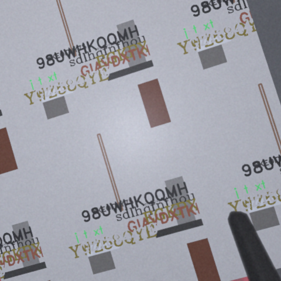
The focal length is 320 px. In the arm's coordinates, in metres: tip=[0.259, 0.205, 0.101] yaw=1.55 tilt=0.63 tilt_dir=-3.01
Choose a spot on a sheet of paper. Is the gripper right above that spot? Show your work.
Sheet of paper: pixel (122, 137)
Going straight down, the gripper lands at: (119, 184)
Offset right in the picture ~ 0.000 m
Offset up in the picture ~ 0.032 m
Picture right, in the arm's axes = (cos(yaw), sin(yaw)) = (cos(1.55), sin(1.55)) = (0.021, 1.000)
Picture up, in the arm's axes = (-sin(yaw), cos(yaw)) = (-1.000, 0.021)
Move = offset right * picture right + offset up * picture up = 0.000 * (0.021, 1.000) + 0.032 * (-1.000, 0.021) = (-0.032, 0.001) m
Target = tip + move = (0.259, 0.205) + (-0.032, 0.001) = (0.227, 0.206) m
Distance to move = sqrt((-0.032)**2 + 0.001**2) = 0.032 m
Lined up (within 0.02 m)? 0.032 >= 0.02, so no
